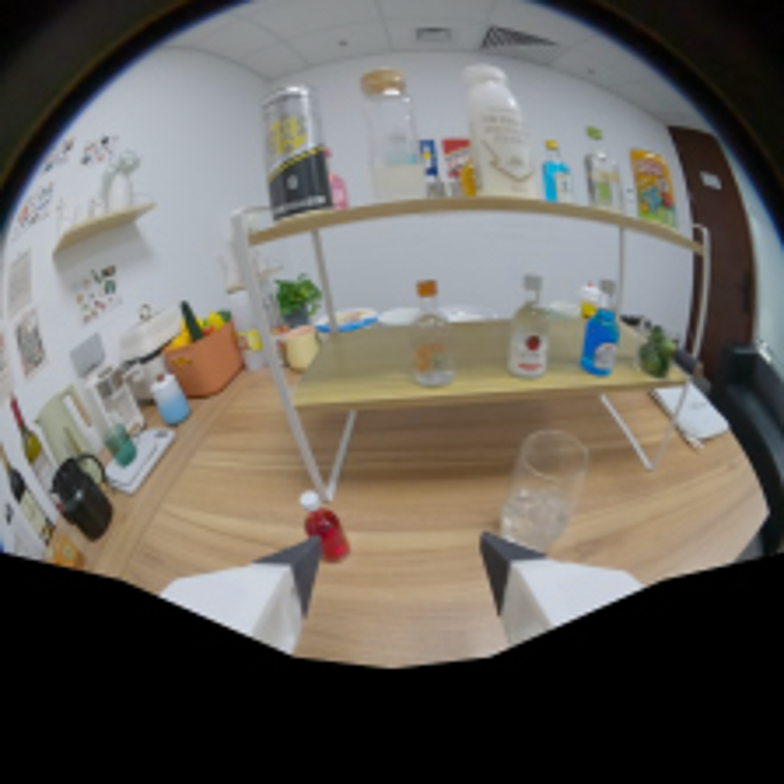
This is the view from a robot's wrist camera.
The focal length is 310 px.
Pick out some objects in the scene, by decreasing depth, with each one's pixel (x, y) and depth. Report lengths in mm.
- green potted plant: [299, 299]; 1369 mm
- orange basket: [208, 365]; 641 mm
- blue bottle: [169, 400]; 560 mm
- two-tier wooden shelf rack: [369, 369]; 340 mm
- small red bottle: [320, 523]; 275 mm
- clear drinking glass: [551, 467]; 265 mm
- clear glass liquor bottle: [432, 337]; 261 mm
- clear glass liquor bottle: [530, 330]; 253 mm
- blue bottle: [558, 187]; 250 mm
- blue bottle: [600, 330]; 246 mm

